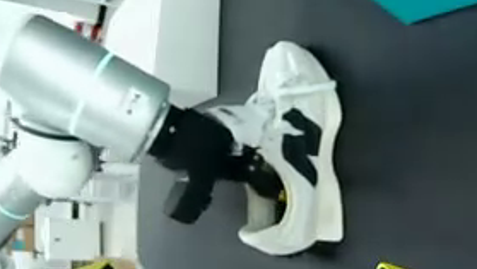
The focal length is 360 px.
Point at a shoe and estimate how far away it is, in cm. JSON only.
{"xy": [288, 122], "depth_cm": 42.8}
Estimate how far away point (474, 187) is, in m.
0.31
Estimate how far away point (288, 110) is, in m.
0.44
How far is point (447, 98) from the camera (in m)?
0.35
